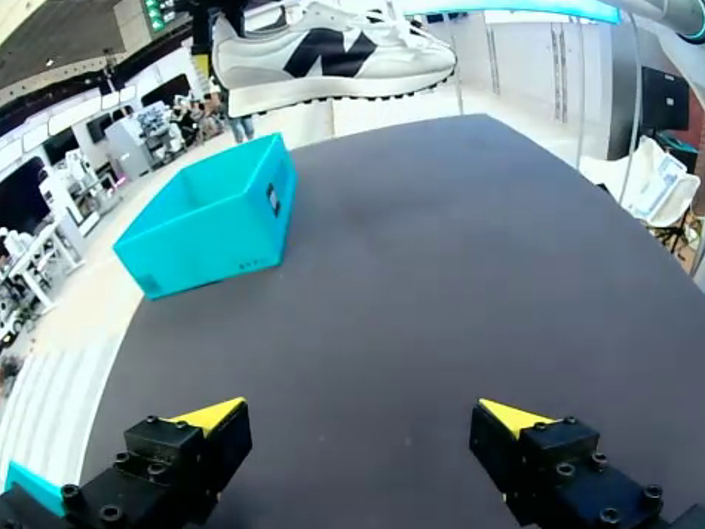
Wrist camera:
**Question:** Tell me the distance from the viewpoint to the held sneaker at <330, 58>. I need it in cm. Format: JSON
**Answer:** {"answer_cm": 27.8}

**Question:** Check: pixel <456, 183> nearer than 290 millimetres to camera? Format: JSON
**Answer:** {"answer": false}

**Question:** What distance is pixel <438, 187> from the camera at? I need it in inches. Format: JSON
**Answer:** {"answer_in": 23.2}

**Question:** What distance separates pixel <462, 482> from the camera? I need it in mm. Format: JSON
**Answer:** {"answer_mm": 209}

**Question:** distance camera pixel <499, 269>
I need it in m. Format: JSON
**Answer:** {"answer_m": 0.389}

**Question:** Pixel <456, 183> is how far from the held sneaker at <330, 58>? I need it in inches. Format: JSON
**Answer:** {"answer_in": 15.4}

